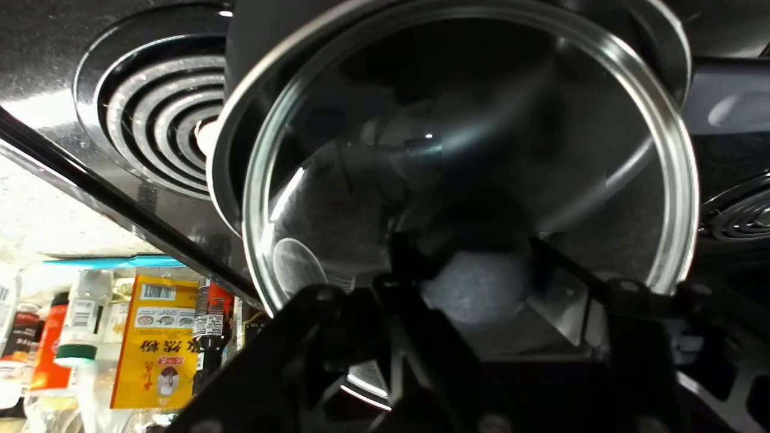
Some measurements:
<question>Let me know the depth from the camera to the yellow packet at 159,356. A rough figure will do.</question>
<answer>57 cm</answer>
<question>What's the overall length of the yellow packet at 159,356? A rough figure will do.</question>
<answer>16 cm</answer>
